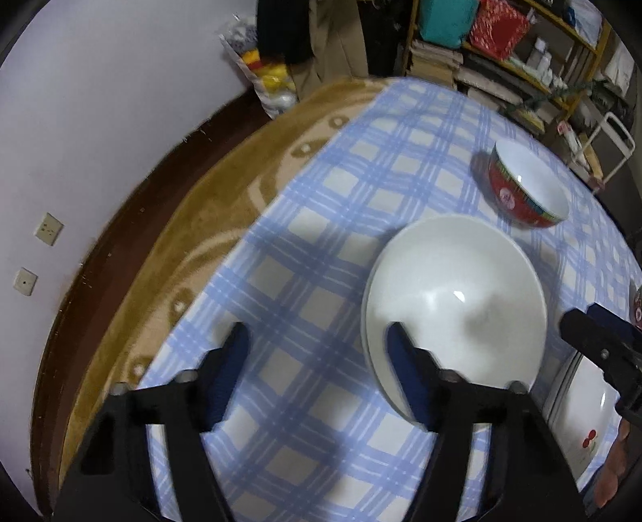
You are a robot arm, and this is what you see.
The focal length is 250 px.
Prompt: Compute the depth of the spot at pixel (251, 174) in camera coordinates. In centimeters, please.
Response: Around 32.6 cm

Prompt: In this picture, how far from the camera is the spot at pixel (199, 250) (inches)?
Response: Around 8.6 in

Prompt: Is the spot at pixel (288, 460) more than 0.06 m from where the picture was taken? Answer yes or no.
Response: Yes

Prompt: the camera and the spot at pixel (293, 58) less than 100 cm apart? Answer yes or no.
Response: Yes

